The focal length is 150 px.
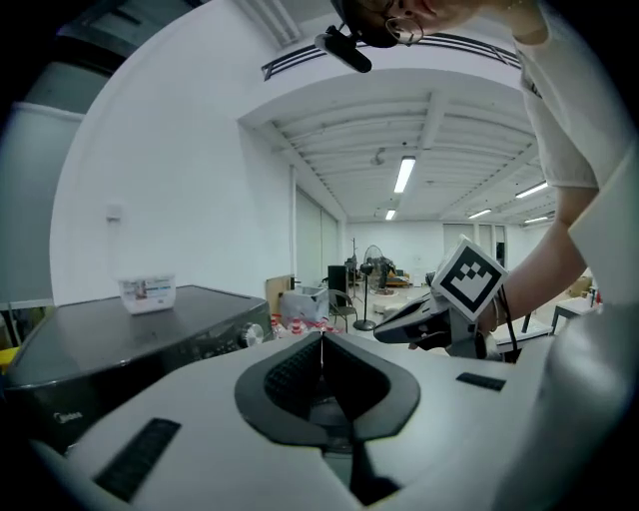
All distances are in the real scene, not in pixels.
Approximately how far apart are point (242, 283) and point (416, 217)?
19.075ft

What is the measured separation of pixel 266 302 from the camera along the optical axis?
413mm

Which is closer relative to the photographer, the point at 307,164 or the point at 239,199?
the point at 239,199

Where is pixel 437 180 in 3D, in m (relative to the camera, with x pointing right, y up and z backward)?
(2.539, 1.646, -2.498)

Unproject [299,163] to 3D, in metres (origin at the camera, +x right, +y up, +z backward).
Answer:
(-0.320, 1.557, -2.234)

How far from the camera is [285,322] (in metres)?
1.76

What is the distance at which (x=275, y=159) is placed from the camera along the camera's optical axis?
5.829 ft

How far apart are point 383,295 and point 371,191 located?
2.62 m

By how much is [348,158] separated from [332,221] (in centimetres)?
261.5

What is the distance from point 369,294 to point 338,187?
2897 millimetres

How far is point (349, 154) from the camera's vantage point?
2.13m

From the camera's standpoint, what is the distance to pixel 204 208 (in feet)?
3.21

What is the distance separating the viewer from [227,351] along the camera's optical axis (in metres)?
0.26

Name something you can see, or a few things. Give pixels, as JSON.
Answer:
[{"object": "white box", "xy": [146, 292]}]

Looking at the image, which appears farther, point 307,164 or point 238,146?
point 307,164

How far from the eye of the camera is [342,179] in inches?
116.63

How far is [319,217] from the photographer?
365.3cm

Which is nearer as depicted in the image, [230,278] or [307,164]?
[230,278]
